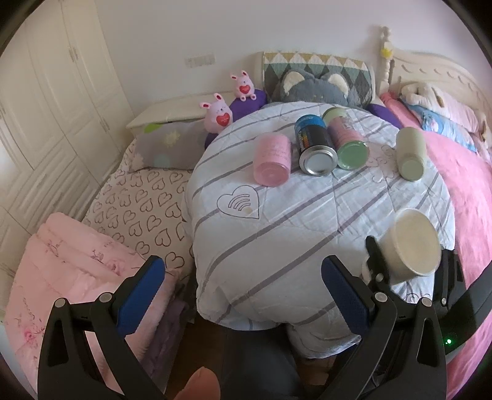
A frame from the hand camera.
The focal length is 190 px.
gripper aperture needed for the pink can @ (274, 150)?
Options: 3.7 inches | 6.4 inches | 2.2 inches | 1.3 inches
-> 2.2 inches
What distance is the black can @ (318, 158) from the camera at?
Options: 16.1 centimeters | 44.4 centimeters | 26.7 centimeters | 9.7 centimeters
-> 26.7 centimeters
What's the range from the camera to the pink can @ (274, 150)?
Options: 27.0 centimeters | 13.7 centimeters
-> 27.0 centimeters
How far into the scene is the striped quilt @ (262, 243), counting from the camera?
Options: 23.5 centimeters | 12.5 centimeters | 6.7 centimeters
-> 23.5 centimeters
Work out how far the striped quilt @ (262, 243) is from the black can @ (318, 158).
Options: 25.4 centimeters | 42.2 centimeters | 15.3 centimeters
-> 15.3 centimeters
